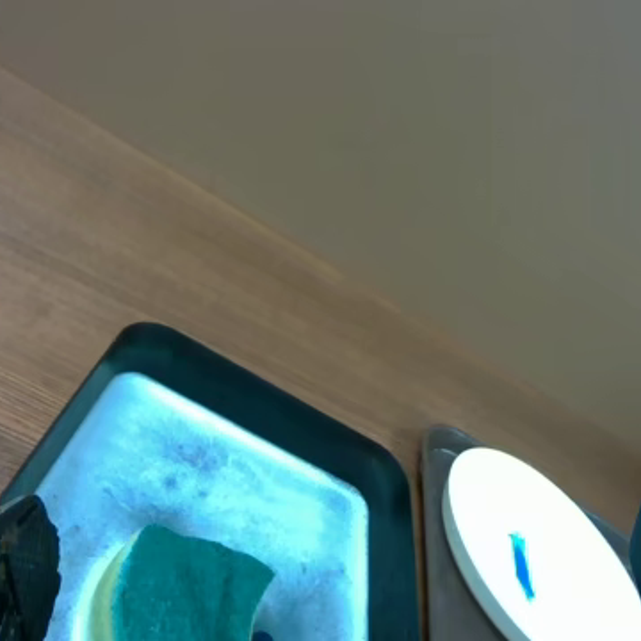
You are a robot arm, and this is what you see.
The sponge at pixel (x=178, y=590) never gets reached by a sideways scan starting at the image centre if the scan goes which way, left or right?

right

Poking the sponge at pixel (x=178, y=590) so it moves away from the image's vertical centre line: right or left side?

right

